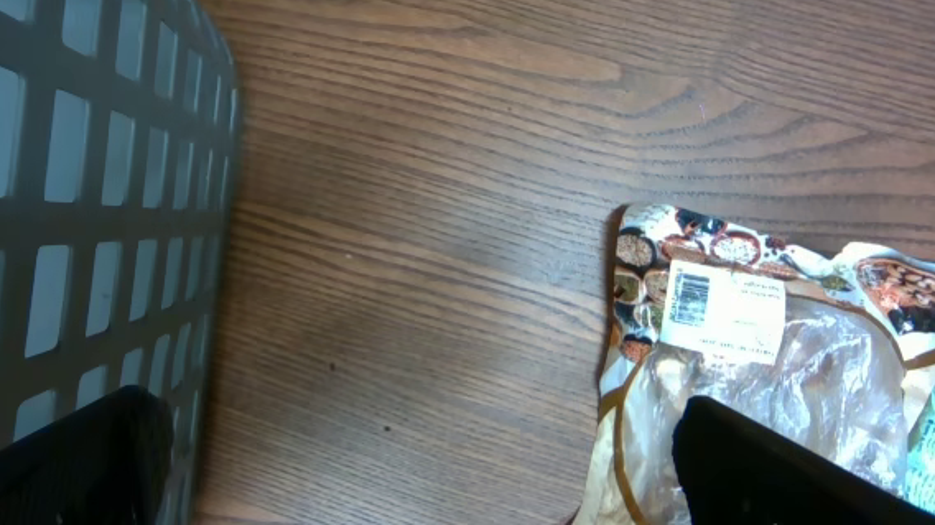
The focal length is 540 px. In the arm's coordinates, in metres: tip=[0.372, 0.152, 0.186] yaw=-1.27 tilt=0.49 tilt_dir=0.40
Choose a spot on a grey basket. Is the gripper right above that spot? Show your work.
Grey basket: at (79, 325)
Going straight down, the gripper lands at: (433, 303)
Gap right in the picture: about -0.097 m
Gap up in the picture: about 0.008 m, after correcting for the viewing angle (in raw pixels, the point is below the landing spot)
Picture right, in the arm's axes = (cos(yaw), sin(yaw)) = (cos(-1.27), sin(-1.27)) = (0.296, -0.955)
Picture up, in the arm's axes = (-sin(yaw), cos(yaw)) = (0.955, 0.296)
Move = gap right * picture right + gap up * picture up = -0.097 * (0.296, -0.955) + 0.008 * (0.955, 0.296) = (-0.021, 0.095) m
Target = tip + move = (0.372, 0.152) + (-0.021, 0.095) = (0.351, 0.247) m
Distance to move = sqrt((-0.021)^2 + 0.095^2) = 0.097 m
Lined up (within 0.02 m)? 0.097 >= 0.02, so no
